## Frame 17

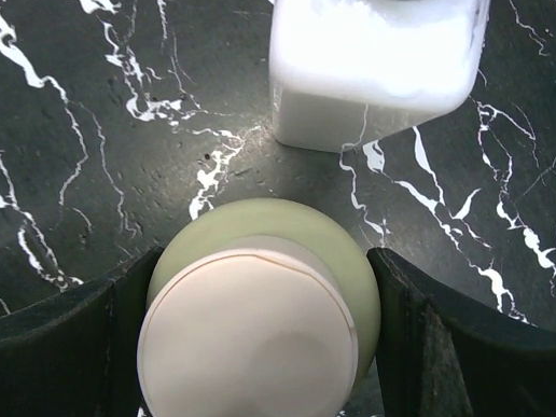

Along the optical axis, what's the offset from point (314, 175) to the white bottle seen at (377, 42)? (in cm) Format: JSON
{"answer_cm": -16.4}
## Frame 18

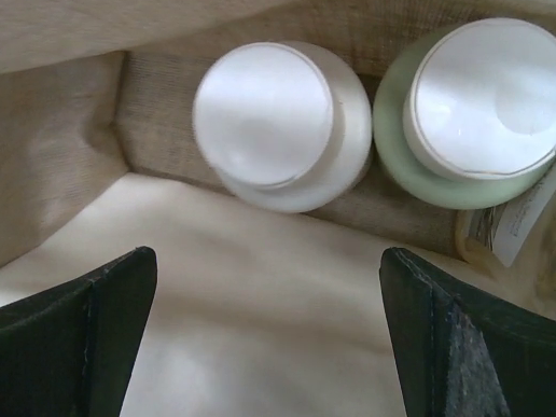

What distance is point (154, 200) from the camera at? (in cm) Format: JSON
{"answer_cm": 29.2}
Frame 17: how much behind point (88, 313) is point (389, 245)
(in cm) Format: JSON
{"answer_cm": 16.3}
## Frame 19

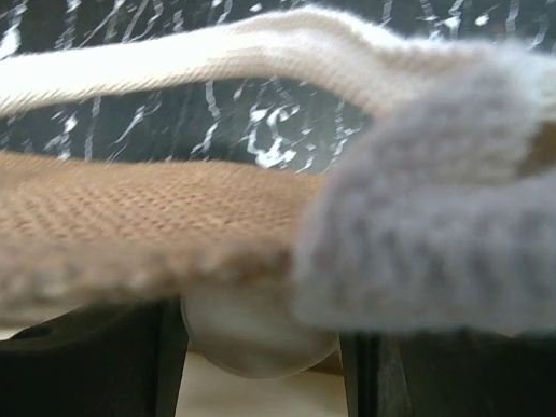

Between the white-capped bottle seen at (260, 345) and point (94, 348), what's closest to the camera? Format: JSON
{"answer": "point (94, 348)"}
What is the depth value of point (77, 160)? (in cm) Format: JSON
{"answer_cm": 27.4}
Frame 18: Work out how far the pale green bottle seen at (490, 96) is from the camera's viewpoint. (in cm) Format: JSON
{"answer_cm": 12.0}
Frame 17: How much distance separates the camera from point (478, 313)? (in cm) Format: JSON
{"answer_cm": 8.6}
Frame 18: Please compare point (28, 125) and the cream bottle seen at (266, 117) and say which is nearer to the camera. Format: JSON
{"answer": "cream bottle seen at (266, 117)"}
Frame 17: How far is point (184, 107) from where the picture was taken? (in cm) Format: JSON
{"answer_cm": 24.6}
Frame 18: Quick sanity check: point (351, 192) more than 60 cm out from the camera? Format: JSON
{"answer": false}
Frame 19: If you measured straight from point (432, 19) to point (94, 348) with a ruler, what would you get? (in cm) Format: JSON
{"answer_cm": 29.7}
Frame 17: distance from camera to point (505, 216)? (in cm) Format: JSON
{"answer_cm": 25.2}
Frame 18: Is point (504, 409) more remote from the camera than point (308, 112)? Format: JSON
{"answer": false}
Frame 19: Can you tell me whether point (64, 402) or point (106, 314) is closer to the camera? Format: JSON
{"answer": "point (64, 402)"}
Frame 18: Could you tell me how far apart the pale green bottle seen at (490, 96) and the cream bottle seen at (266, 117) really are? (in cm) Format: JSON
{"answer_cm": 6.7}
